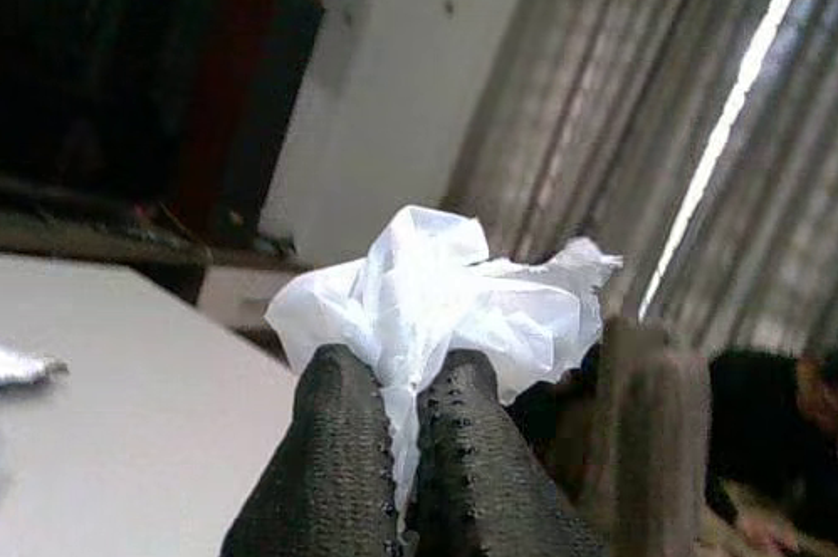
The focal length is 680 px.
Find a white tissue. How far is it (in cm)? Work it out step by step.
Location: (429, 296)
Opposite edges: (384, 230), (518, 394)
Size in pixels = √((518 - 384)² + (394 - 230)²) = 212 px
Actual size ≈ 3.3 cm
Distance = focal length · actual size / size in pixels = 680 · 3.3 / 212 = 10.6 cm
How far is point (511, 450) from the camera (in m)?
0.070
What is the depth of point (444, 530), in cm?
6.4
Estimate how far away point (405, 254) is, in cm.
10.4
